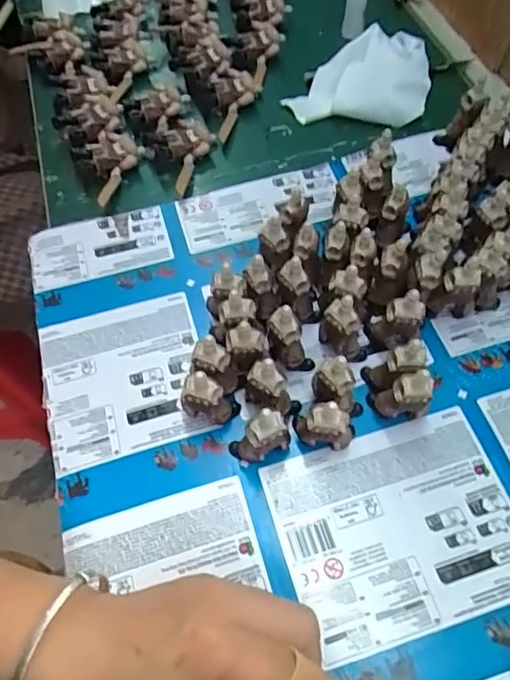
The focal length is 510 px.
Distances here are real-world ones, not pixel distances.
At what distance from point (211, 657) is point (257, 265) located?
21.0cm

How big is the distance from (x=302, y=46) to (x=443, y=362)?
0.350 m

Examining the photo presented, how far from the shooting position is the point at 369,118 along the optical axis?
0.454 m

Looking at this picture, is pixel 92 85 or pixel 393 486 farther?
pixel 92 85

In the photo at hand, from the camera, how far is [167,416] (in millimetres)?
331

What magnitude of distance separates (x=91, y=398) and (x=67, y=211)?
17.3cm

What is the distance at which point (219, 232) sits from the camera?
0.407 m

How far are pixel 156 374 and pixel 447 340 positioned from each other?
20.1 cm

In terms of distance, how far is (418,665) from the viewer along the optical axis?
26.2 centimetres

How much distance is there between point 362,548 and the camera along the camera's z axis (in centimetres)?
29.0

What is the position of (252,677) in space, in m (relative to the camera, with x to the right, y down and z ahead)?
(-0.001, 0.141, 0.214)

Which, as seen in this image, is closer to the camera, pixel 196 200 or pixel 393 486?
pixel 393 486

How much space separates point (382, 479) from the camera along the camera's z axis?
30.9cm

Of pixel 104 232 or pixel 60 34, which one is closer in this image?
pixel 104 232

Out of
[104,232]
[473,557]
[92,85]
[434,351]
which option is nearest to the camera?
[473,557]

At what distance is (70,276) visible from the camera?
1.270 feet

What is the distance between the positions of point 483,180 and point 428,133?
7.4 centimetres

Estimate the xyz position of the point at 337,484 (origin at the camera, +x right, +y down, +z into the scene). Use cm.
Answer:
(5.0, 8.8, 30.9)

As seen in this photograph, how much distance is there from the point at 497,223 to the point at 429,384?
141 millimetres

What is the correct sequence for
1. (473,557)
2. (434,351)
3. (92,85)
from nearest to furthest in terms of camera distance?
1. (473,557)
2. (434,351)
3. (92,85)

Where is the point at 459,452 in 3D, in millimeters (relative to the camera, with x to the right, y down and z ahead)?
(126, 69, 314)

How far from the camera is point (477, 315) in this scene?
359 millimetres

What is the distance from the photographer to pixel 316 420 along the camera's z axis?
28.1cm
